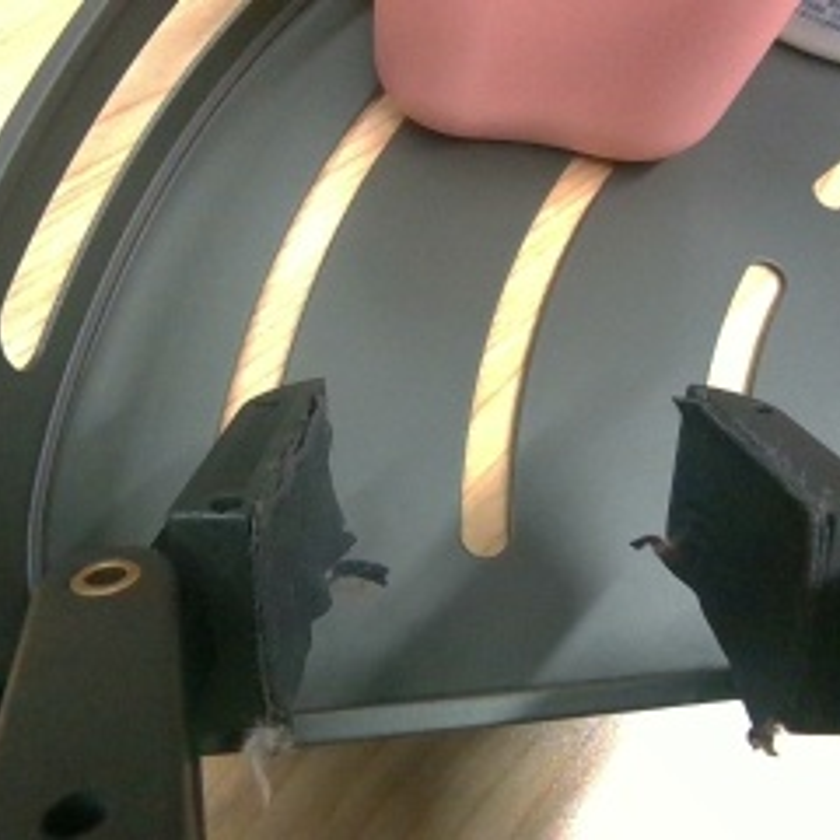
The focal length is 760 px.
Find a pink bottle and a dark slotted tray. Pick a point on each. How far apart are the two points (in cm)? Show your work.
Pink bottle: pixel (596, 78), depth: about 12.8 cm
Dark slotted tray: pixel (40, 460), depth: about 11.6 cm
Offset in the image plane: about 10.8 cm
Depth offset = 12.8 - 11.6 = 1.2 cm
Total distance = sqrt(offset in the image plane^2 + depth offset^2) = sqrt(10.8^2 + 1.2^2) = 10.9 cm
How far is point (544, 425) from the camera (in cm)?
13.0
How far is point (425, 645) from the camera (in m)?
0.116
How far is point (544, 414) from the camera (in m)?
0.131
